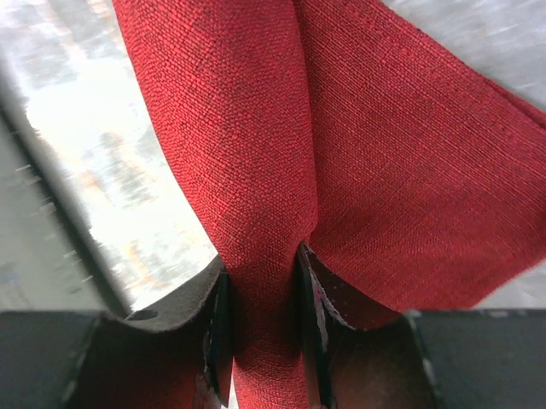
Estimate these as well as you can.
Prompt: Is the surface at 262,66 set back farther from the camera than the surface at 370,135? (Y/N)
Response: N

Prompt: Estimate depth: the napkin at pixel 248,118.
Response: 0.097 meters

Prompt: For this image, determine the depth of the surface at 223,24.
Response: 0.093 meters

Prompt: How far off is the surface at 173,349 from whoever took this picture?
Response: 0.049 meters

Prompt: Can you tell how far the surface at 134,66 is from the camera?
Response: 0.108 meters

